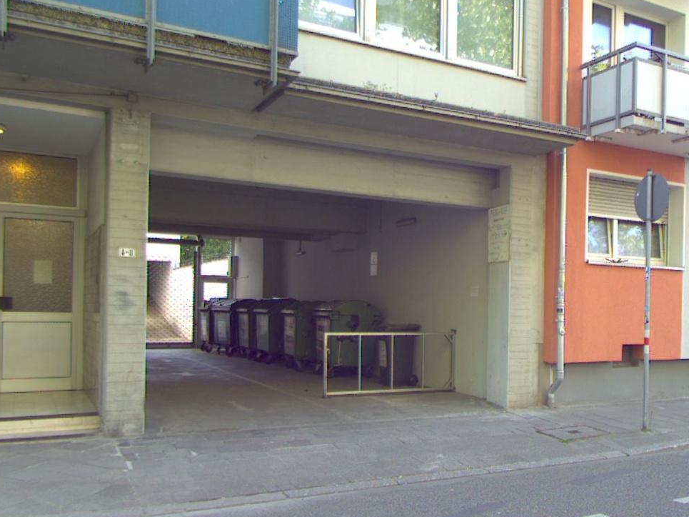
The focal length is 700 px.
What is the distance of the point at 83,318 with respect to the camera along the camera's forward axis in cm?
1004

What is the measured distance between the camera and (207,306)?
20.0m

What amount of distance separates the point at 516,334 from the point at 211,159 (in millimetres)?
4707

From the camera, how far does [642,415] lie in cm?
860

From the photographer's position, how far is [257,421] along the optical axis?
27.3 ft

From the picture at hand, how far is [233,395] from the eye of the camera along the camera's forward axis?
996 centimetres

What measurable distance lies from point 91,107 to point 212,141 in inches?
54.2

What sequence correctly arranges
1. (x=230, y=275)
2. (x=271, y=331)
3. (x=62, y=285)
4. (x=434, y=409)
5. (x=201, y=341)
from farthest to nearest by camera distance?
(x=230, y=275) → (x=201, y=341) → (x=271, y=331) → (x=62, y=285) → (x=434, y=409)

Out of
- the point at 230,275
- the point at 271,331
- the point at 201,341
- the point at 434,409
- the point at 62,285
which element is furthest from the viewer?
the point at 230,275

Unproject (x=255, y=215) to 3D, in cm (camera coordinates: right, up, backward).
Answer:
(-167, 77, -1381)

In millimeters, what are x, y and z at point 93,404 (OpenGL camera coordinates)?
(-2693, -1539, -7963)

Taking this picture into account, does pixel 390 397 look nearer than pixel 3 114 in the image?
No

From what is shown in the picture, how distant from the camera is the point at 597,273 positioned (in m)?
10.3

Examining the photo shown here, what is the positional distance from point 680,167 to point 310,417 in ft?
23.9

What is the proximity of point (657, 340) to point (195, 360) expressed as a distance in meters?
9.65

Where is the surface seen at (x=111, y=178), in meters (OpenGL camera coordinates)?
(-2.41, 0.79, -7.82)

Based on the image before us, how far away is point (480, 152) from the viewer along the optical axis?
9743 millimetres

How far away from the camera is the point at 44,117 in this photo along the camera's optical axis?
843 cm

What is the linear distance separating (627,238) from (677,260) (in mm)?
884

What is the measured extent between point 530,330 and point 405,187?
2694 mm

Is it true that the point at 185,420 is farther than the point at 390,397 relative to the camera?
No

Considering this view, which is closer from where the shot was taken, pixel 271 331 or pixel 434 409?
pixel 434 409

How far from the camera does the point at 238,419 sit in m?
8.30
